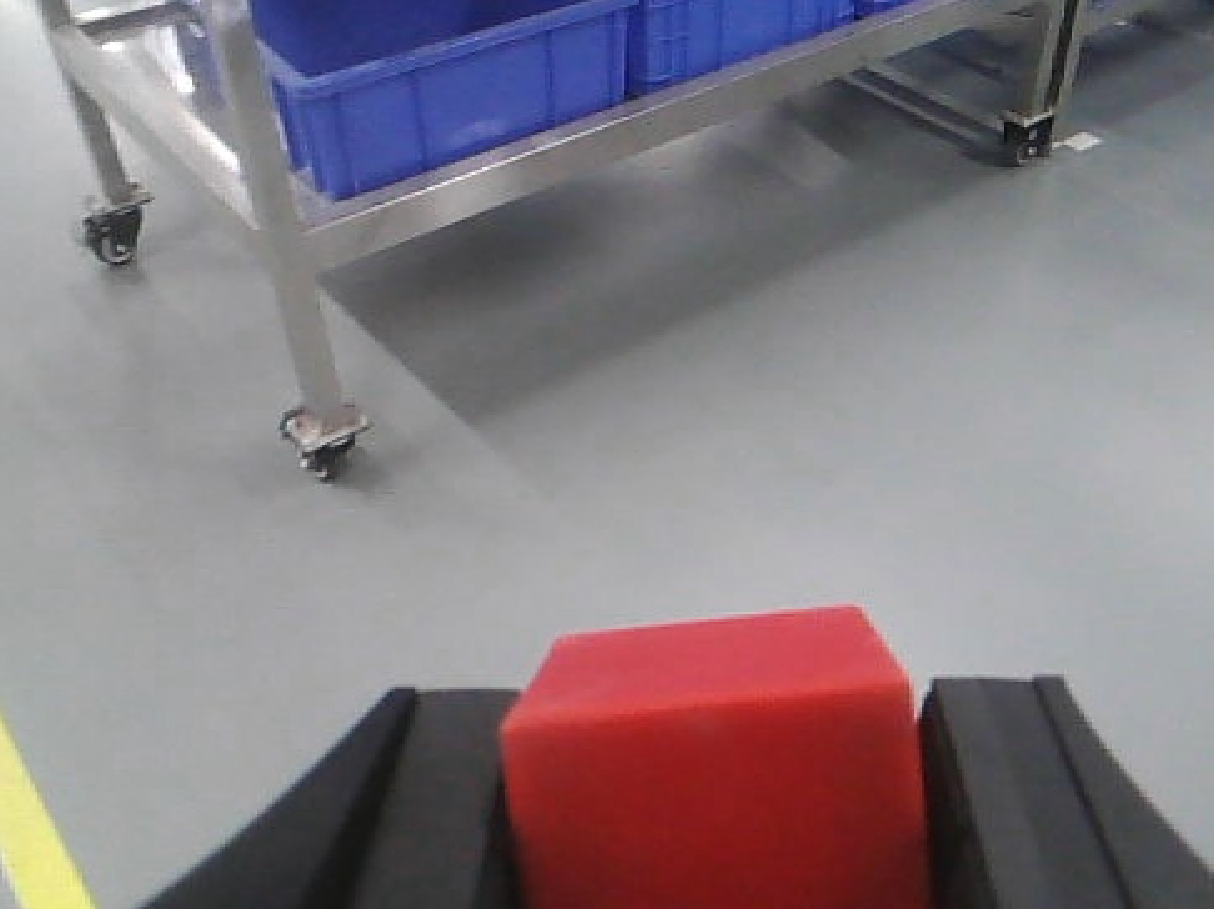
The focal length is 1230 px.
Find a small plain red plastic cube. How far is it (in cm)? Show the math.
Pixel: (713, 777)
Opposite edges: (524, 882), (924, 840)
Span in the image = √((924 - 524)² + (882 - 840)²) = 402 px
Actual span ≈ 3.3 cm
Depth = focal length · actual span / span in the image = 1230 · 3.3 / 402 = 10.1 cm
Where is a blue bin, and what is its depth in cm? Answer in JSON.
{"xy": [373, 91], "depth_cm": 140.5}
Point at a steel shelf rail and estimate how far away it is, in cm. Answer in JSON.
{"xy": [123, 86], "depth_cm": 166.3}
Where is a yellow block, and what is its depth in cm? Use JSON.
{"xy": [41, 870], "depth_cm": 121.6}
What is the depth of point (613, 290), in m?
1.992
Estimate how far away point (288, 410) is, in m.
1.604
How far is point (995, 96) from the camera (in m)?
2.544
